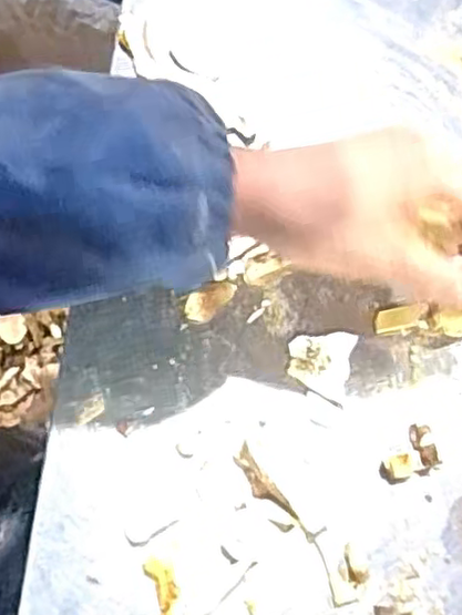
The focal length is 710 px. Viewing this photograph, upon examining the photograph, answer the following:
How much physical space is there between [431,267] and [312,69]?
180mm

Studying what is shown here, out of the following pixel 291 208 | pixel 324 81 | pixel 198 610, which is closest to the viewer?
pixel 291 208

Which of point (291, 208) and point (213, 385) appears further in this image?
point (213, 385)

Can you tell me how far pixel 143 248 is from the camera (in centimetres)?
27.9

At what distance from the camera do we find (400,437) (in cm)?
33.5

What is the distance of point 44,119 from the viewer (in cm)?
26.3

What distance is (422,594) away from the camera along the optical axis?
1.035 ft

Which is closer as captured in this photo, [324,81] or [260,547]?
[260,547]

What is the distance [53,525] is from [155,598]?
53mm

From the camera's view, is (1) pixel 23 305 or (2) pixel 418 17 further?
(2) pixel 418 17

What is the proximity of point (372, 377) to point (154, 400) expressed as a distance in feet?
0.342

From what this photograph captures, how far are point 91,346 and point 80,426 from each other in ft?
0.129

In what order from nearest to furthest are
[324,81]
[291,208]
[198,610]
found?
[291,208], [198,610], [324,81]

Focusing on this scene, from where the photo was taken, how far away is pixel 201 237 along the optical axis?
0.903 ft

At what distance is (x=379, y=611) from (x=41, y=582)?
14.0cm

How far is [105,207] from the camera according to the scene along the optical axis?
0.261m

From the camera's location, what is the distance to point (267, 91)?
415mm

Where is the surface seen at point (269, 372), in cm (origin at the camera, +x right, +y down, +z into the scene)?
(1.8, 3.0, 34.5)

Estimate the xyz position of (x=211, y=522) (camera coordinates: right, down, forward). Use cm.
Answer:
(-0.8, 9.0, 32.2)

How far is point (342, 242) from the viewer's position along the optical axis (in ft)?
0.925

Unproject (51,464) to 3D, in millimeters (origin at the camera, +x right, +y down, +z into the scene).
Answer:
(-80, 68, 331)

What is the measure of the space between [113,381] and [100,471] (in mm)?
41

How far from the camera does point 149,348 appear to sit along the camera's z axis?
1.157 feet
